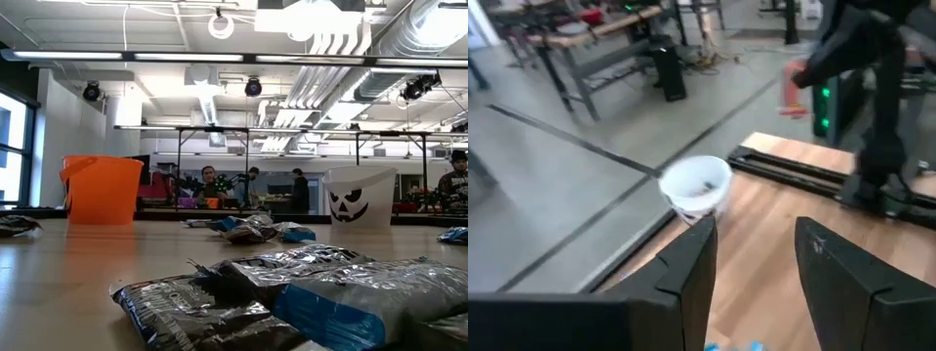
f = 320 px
what is distance of the spot at (925, 113) to the camera
(Unit: m)

Approximately 2.22 m

What's the depth to the spot at (829, 99)? (Unit: m)

Approximately 1.67 m

Estimate the distance between the camera and the spot at (689, 276). (Unit: m)

Approximately 0.07 m

